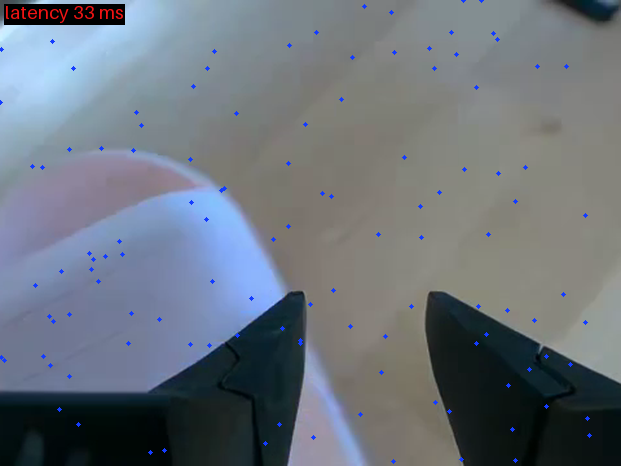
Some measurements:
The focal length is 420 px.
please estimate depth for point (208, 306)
Maybe 6.5 inches.
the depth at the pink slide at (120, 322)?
Roughly 6.5 inches from the viewpoint.
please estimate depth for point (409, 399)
Close to 5.8 inches.
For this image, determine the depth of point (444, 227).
The camera is 6.6 inches from point (444, 227).
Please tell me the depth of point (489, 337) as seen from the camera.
Its depth is about 2.9 inches.
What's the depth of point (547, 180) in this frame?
About 6.6 inches from the camera.
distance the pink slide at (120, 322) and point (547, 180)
It's about 7.1 inches.
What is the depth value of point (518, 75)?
Looks like 7.4 inches.
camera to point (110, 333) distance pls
Somewhere near 6.5 inches.
